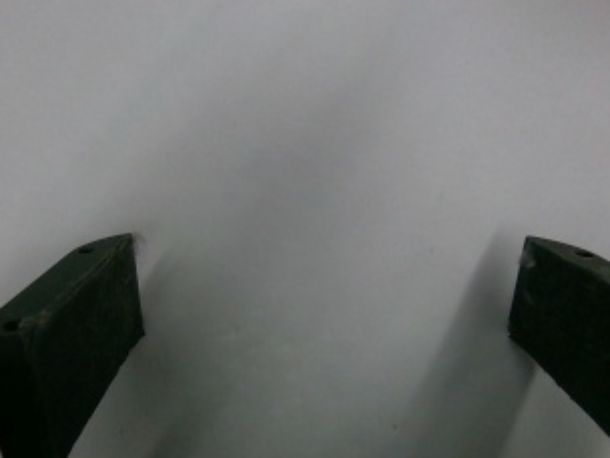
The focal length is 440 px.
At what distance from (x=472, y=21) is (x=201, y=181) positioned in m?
0.087

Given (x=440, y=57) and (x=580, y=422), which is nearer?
(x=580, y=422)

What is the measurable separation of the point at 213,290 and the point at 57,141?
2.22 inches

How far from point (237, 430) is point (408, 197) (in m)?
0.066

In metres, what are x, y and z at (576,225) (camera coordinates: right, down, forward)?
(0.066, -0.001, 0.108)

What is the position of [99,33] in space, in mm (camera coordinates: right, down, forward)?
(-57, -54, 117)

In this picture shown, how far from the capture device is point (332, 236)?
4.12 inches

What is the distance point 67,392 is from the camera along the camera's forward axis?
6.1 centimetres

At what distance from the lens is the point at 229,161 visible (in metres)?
0.108

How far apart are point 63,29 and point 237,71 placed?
2.00 inches

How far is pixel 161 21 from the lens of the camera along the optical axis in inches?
4.66

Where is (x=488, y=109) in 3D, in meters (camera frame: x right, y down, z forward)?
(0.048, -0.031, 0.115)

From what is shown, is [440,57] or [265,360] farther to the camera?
[440,57]

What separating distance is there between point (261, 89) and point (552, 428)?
4.11 inches

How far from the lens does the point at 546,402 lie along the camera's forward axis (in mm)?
97

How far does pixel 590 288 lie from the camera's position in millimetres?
73

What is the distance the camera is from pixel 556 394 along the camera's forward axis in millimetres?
97

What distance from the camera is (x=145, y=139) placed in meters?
0.109

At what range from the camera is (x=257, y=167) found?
10.8 cm

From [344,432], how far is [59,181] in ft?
0.294

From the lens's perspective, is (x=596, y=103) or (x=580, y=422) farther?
(x=596, y=103)
